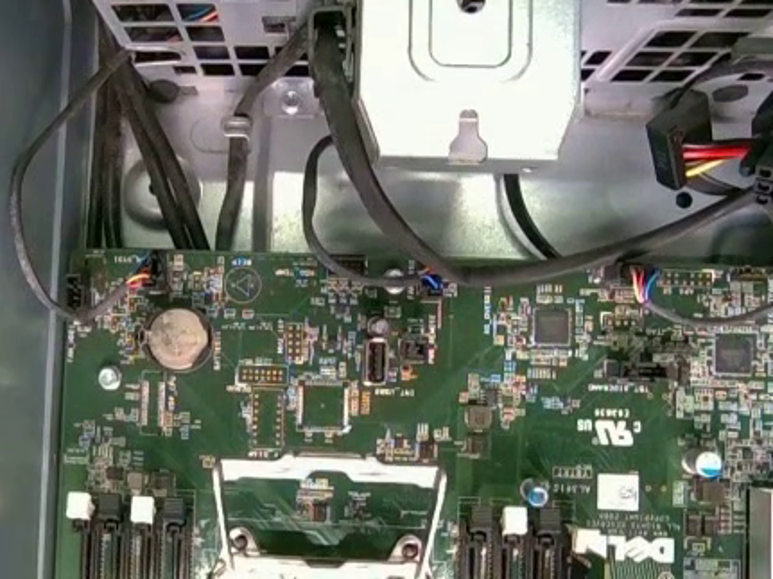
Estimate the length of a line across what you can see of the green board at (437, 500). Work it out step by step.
Physical size ≈ 22.5 cm
Endpoints: (61, 491), (746, 509)
Size in pixels = √((746 − 61)² + (509 − 491)²) = 685 px
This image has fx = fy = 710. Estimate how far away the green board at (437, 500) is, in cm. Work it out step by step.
Depth = focal length × physical size / size in pixels = 710 × 22.5 / 685 = 23.3 cm
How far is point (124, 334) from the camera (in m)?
0.241
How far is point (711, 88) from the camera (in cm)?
24.3
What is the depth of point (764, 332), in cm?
22.8
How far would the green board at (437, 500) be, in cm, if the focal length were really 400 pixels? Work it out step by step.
Depth = focal length × physical size / size in pixels = 400 × 22.5 / 685 = 13.1 cm
